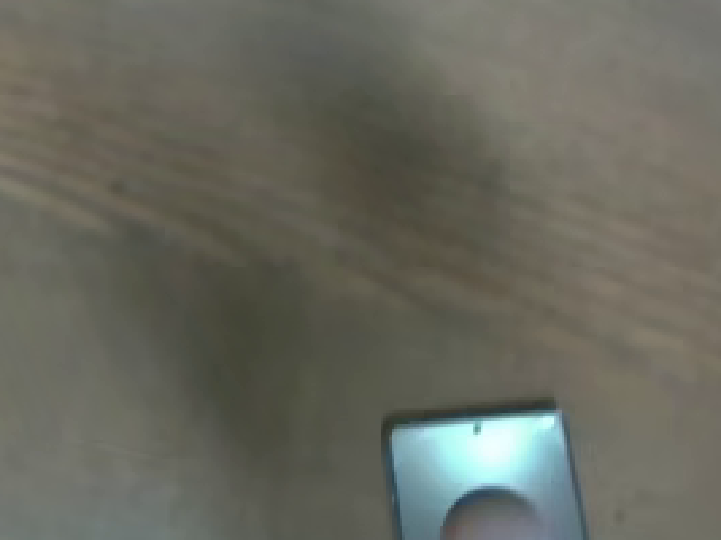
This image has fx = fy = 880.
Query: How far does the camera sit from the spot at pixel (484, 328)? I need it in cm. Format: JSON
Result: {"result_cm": 39.2}
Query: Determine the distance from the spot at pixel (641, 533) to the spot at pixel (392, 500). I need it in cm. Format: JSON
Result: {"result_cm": 10.6}
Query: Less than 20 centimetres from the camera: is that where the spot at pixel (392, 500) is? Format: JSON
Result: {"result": false}
